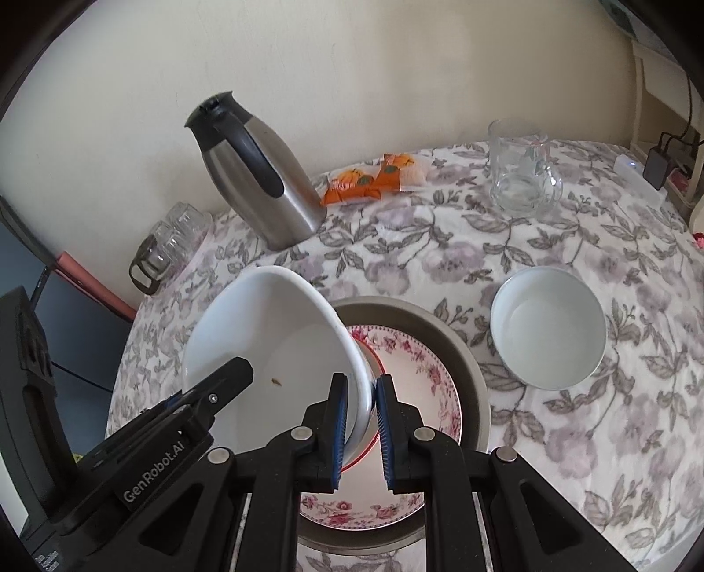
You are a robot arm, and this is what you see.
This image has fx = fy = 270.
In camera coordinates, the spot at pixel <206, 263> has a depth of 0.529m.
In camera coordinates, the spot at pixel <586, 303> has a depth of 0.181m.
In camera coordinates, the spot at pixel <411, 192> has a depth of 0.383m.
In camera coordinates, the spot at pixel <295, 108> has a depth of 0.411m.
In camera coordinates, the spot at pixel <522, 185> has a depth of 0.269m.
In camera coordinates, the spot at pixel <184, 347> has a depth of 0.419m.
